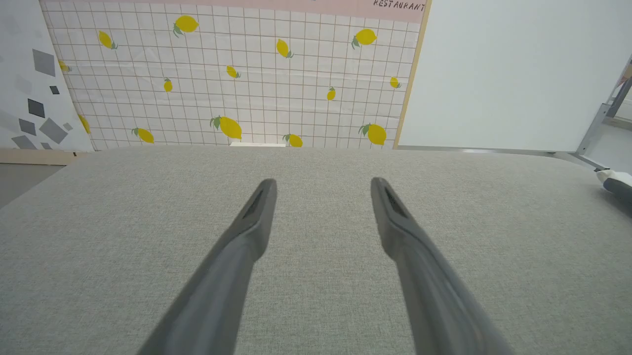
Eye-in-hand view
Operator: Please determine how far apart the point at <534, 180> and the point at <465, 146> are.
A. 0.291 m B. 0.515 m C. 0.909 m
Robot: C.
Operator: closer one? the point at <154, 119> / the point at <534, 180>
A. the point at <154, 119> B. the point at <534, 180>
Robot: B.
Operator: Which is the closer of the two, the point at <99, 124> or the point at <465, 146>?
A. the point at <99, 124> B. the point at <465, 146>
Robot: A.
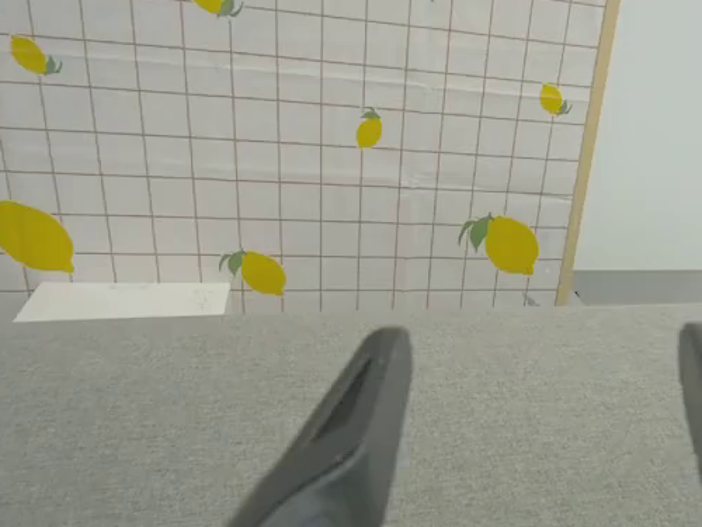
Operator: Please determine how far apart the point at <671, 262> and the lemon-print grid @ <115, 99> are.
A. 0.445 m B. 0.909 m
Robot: B.
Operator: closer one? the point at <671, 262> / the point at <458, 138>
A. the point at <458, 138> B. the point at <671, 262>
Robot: A.
